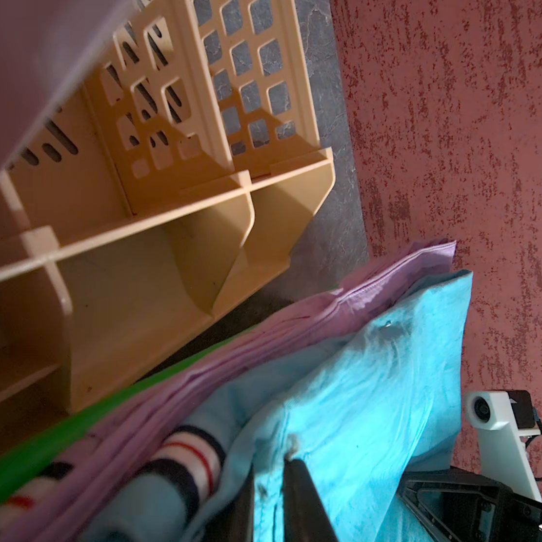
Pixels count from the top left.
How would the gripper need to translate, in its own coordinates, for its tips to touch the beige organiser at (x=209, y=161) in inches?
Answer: 1 left, then 3 up, then 4 forward
